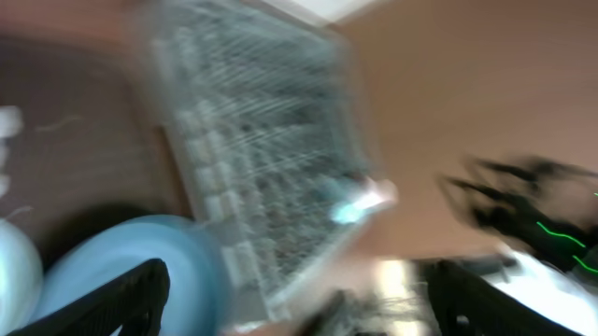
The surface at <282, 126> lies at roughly 601 mm from the camera.
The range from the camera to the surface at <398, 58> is 912 mm.
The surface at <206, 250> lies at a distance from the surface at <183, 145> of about 151 mm.
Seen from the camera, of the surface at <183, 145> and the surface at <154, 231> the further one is the surface at <183, 145>.
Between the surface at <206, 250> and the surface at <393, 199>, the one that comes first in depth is the surface at <206, 250>.
